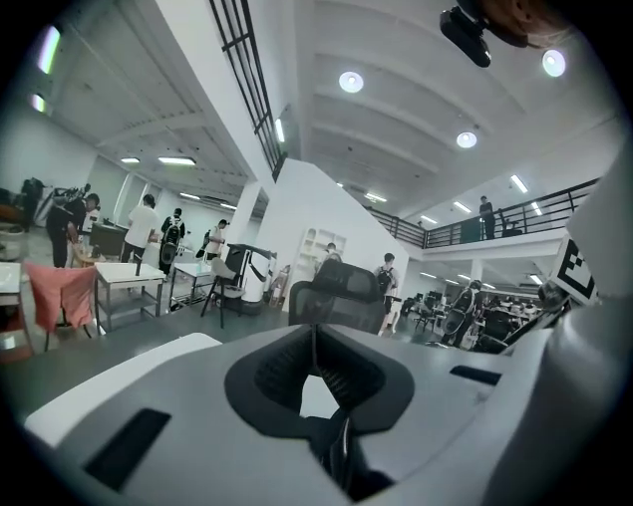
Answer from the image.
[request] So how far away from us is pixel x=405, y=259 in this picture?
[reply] 3.88 metres
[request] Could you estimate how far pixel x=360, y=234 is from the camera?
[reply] 3.79 metres
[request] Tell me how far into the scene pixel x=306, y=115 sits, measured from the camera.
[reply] 4.06 metres
